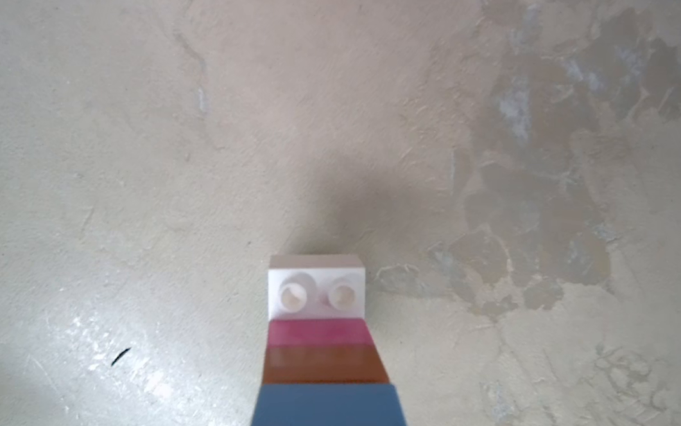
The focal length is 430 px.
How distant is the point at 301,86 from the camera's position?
0.192 metres

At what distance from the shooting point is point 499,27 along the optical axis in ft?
0.654

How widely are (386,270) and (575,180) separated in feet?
0.327

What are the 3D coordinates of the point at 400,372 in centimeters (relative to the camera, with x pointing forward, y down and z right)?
(21.3, 7.4, 2.9)

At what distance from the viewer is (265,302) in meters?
0.201

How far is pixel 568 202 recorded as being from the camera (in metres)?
0.212

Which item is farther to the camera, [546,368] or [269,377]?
[546,368]

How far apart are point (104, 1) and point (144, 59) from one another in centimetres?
2.6

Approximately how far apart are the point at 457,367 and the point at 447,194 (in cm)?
8.1

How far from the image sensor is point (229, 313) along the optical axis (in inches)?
7.87

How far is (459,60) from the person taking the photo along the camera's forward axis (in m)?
0.199

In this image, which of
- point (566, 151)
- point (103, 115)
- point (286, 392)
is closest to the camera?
point (286, 392)

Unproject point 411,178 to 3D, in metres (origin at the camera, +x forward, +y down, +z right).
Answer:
(0.202, -0.015, 0.033)

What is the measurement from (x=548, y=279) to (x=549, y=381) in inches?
1.98

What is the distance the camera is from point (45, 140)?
0.181m

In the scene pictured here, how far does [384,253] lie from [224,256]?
0.242 ft

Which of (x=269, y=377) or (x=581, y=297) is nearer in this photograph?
(x=269, y=377)

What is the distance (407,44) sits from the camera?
19.5 cm

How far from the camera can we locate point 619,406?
0.751 ft

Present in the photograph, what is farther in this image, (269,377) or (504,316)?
(504,316)

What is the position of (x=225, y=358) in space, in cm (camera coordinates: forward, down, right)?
(20.2, 6.4, -5.4)

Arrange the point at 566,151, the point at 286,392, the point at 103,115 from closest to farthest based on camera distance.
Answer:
the point at 286,392 → the point at 103,115 → the point at 566,151

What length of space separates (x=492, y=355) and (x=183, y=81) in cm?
18.9
